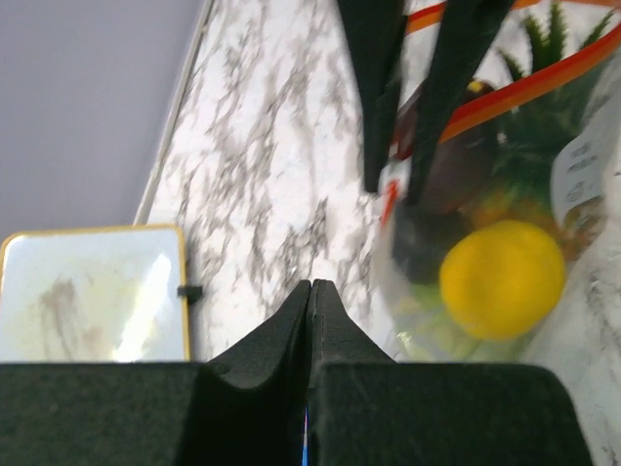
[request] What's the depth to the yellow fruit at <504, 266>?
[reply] 235mm
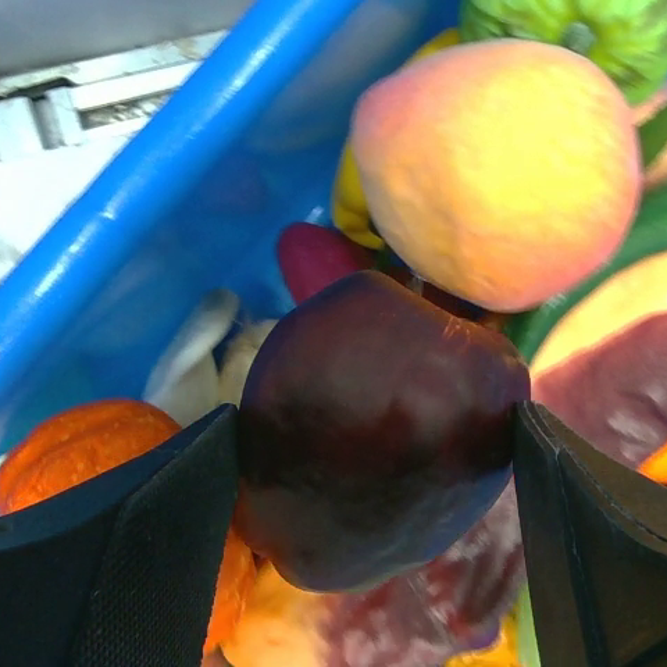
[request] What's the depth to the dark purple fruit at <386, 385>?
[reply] 126mm
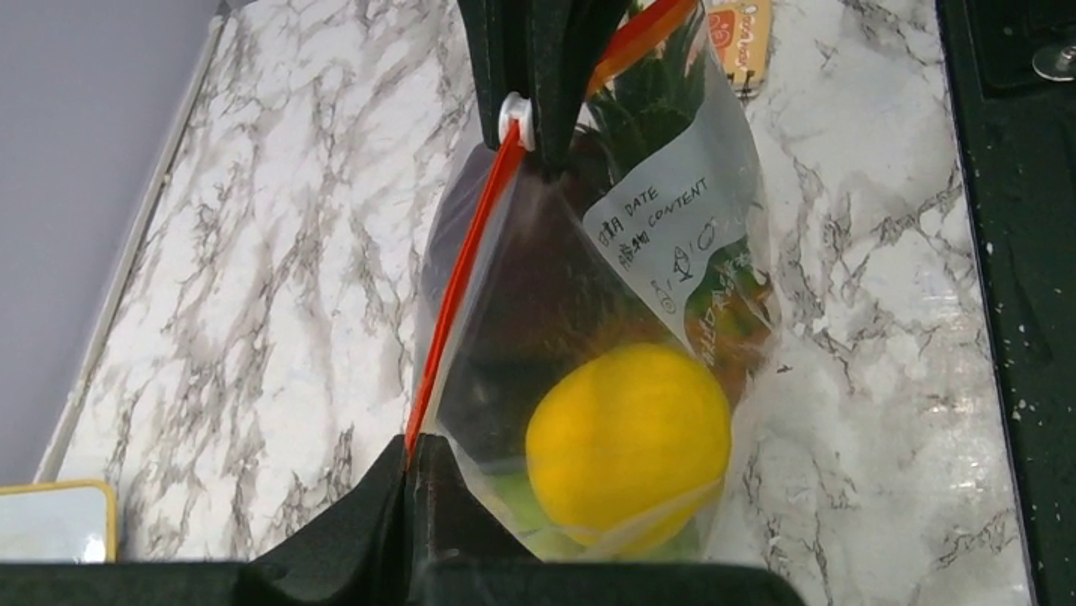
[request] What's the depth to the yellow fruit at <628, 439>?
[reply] 207mm
